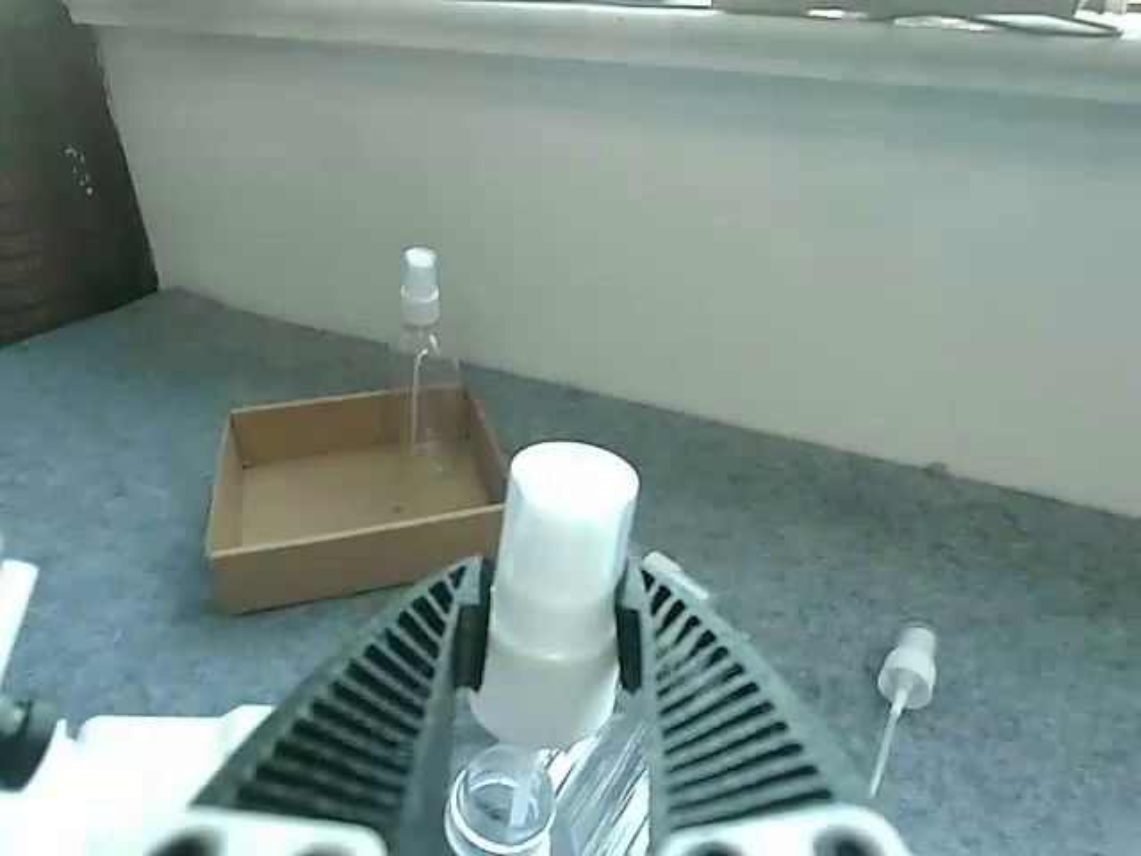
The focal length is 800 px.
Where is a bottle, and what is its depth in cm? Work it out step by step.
Location: (434, 423)
Edges: (392, 363), (449, 356)
Size in pixels = sqrt((449 - 392)^2 + (363 - 356)^2) = 57 px
Physical size: about 3.4 cm
Distance from the camera = focal length * physical size / size in pixels = 800 * 3.4 / 57 = 47.7 cm
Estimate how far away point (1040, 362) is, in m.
0.47
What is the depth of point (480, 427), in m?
0.51
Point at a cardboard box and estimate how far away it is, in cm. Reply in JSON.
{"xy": [323, 512], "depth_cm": 48.2}
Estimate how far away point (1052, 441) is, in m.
0.49
